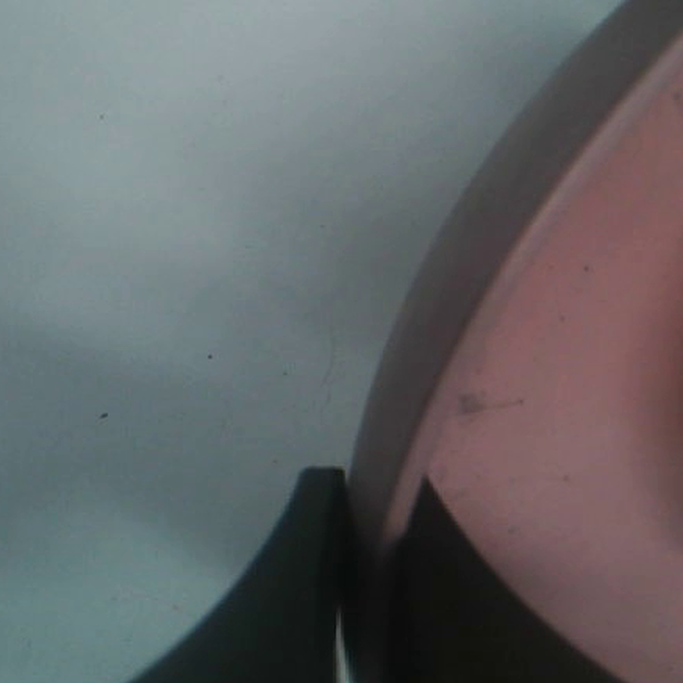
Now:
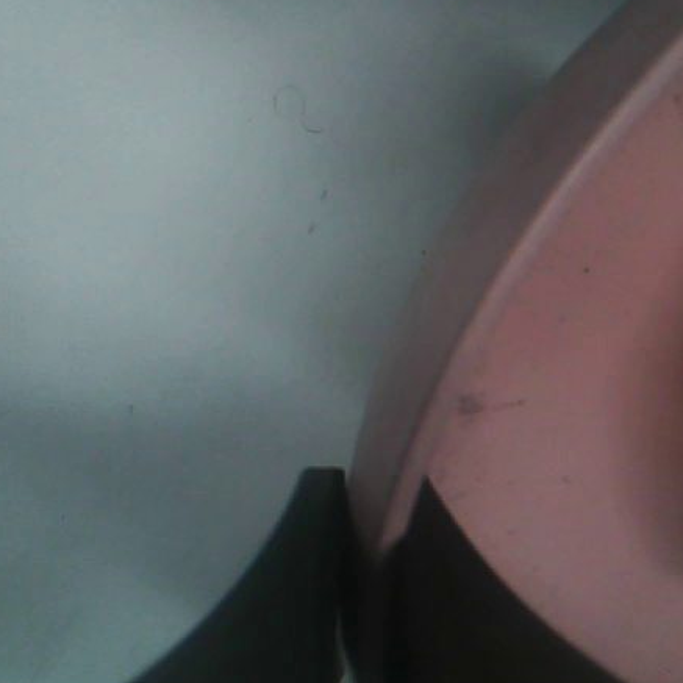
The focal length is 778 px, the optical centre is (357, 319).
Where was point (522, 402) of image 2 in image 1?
moved
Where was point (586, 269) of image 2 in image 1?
moved
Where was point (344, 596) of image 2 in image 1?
on the gripper
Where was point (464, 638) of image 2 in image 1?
on the gripper
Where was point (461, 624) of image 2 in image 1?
on the gripper
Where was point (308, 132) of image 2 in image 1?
hidden
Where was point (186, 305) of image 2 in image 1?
hidden
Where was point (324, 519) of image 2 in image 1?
on the gripper
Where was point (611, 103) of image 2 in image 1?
on the gripper
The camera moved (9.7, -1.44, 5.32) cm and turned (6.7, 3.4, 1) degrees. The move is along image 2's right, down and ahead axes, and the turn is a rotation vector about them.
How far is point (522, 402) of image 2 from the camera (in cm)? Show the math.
Match in image 1: it moved, so can't triangulate
Depth by eye ≈ 11.6 cm
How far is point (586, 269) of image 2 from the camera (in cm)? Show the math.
Match in image 1: it moved, so can't triangulate
Depth by eye ≈ 11.2 cm
